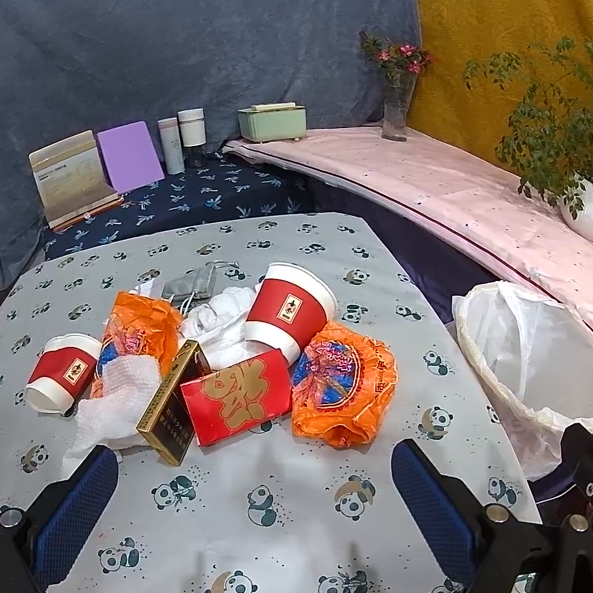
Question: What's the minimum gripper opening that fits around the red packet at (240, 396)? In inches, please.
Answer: 2 in.

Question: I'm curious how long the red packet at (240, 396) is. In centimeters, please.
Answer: 9 cm.

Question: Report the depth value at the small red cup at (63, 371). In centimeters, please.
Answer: 30 cm.

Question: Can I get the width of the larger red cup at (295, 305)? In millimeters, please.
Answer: 69 mm.

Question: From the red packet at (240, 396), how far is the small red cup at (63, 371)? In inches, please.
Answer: 7 in.

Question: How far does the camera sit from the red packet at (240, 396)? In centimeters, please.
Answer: 27 cm.

